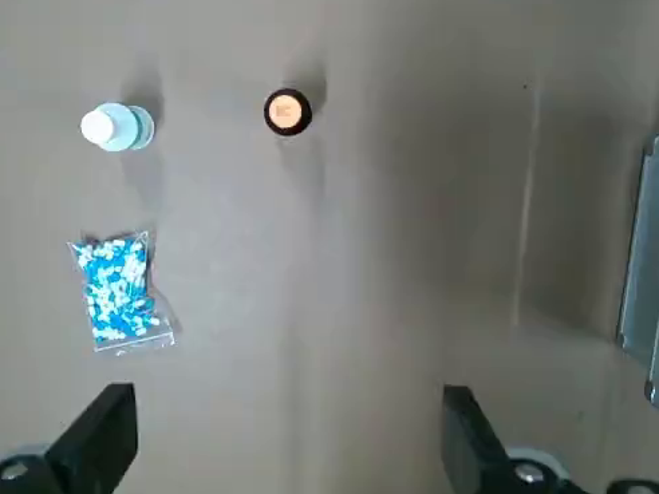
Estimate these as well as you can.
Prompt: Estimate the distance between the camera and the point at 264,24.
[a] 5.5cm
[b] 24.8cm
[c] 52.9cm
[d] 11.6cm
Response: c

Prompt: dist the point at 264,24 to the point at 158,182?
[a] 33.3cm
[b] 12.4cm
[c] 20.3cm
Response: c

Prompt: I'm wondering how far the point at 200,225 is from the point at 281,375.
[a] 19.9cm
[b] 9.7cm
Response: a

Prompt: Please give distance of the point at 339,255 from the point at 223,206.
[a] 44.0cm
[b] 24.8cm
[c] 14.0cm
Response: c

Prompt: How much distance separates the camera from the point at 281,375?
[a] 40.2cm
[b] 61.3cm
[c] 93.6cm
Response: b

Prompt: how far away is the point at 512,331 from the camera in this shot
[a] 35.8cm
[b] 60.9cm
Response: b

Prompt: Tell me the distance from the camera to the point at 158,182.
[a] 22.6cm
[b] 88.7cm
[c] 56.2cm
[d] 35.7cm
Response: c

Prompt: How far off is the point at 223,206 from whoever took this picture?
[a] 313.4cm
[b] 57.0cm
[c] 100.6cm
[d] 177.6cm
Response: b

